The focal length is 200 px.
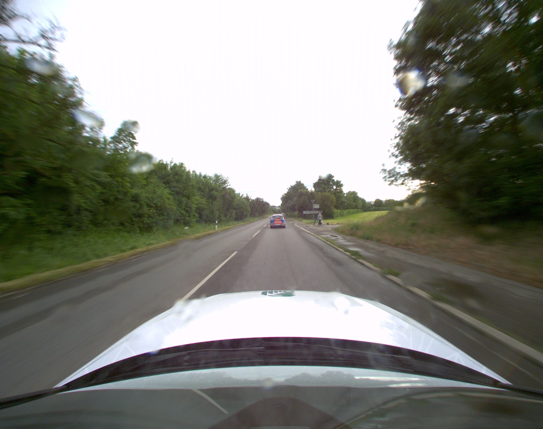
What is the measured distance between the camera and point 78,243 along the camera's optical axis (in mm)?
9911

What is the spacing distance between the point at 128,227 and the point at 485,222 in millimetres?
18942

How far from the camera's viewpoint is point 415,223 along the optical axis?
367 inches

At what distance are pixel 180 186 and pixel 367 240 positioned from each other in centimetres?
1959

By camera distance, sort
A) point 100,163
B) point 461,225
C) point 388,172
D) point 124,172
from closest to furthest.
point 461,225 < point 100,163 < point 124,172 < point 388,172

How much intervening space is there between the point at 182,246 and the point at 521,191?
12904 millimetres

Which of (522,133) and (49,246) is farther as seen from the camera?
(49,246)

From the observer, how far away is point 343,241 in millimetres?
10481

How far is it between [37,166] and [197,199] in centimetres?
1912

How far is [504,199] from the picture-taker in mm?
5414

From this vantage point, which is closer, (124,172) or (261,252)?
(261,252)

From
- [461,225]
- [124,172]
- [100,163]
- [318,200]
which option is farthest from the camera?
[318,200]

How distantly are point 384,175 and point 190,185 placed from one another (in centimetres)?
2018

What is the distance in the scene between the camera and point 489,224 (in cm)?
616

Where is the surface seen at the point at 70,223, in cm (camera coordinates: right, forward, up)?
(-1048, 1036, -53)

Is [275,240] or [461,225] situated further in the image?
[275,240]

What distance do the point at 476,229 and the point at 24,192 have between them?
16.8 meters

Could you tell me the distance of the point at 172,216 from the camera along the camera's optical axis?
1925cm

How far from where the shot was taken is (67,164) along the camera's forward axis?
9.22 m

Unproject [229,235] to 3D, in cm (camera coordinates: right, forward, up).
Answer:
(-351, 1568, -171)

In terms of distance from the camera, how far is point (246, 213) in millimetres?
49698

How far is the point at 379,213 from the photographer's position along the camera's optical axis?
15.3m

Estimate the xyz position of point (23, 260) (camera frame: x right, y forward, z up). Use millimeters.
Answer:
(-9256, 7469, -1724)
